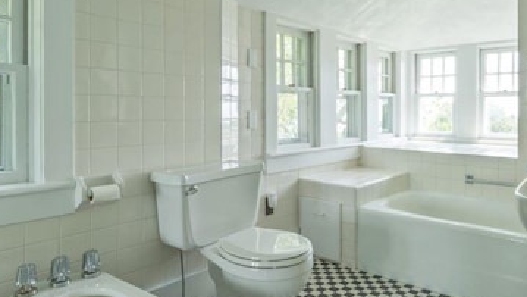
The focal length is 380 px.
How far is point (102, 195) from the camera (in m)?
1.745
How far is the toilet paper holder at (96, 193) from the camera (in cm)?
175.2
